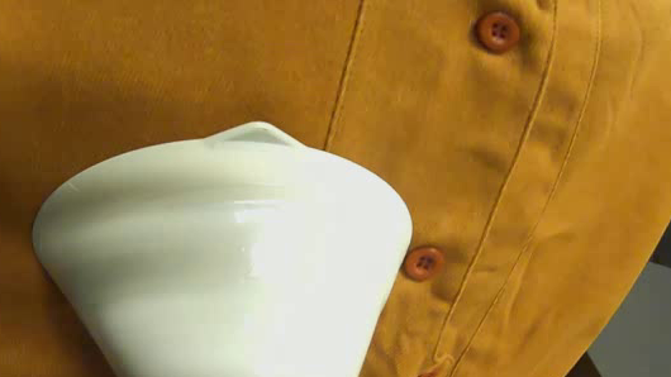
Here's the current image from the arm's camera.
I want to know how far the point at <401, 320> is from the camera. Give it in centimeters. around 13.4 cm
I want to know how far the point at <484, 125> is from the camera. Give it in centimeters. around 11.7 cm
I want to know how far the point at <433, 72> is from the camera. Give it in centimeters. around 10.6 cm
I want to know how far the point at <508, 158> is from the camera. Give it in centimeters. around 12.4 cm
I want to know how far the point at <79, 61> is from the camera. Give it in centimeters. around 7.4 cm
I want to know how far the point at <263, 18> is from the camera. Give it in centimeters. around 8.6 cm
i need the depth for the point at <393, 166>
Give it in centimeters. around 11.0 cm
